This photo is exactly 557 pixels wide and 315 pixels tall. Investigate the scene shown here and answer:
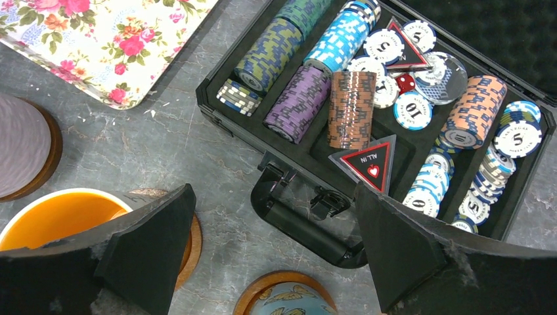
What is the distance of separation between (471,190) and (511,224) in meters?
0.048

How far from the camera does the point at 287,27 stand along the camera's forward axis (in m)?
0.273

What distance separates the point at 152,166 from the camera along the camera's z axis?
0.995ft

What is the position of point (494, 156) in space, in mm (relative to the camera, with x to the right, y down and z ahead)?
(225, -2, 291)

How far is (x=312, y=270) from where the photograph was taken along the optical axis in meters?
0.302

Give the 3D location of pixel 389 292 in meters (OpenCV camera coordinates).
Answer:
(0.042, 0.050, 0.105)

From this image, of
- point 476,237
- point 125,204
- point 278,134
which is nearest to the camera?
point 476,237

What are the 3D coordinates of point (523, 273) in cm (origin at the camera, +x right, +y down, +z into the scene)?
(4.3, 2.0, 4.9)

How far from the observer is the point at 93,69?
12.27 inches

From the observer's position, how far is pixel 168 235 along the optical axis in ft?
0.370

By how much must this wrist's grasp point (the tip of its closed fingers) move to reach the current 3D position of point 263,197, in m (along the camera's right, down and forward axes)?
(-0.013, 0.023, 0.136)

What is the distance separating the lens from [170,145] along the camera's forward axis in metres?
0.309

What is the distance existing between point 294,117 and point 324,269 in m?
0.166

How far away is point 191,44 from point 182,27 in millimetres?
23

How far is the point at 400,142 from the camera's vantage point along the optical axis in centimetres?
28.4

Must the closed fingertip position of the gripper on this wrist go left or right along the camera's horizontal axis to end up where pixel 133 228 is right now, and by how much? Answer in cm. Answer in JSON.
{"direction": "left", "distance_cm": 4.3}

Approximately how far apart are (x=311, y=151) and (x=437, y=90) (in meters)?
0.146

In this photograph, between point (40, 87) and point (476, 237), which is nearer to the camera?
point (476, 237)

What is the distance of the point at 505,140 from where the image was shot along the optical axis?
0.291 metres

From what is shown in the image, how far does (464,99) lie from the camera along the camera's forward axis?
0.285 m

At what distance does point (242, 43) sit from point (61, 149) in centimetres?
21.9

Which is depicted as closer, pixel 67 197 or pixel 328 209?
pixel 67 197

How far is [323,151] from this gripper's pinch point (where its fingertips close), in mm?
143

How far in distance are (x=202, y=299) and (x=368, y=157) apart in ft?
0.716

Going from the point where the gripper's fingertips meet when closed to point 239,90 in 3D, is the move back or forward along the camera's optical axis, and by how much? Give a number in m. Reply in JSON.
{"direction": "forward", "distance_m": 0.110}

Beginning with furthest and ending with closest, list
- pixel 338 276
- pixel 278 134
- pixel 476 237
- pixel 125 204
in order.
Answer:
pixel 338 276 → pixel 278 134 → pixel 125 204 → pixel 476 237

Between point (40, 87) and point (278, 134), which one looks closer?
point (278, 134)
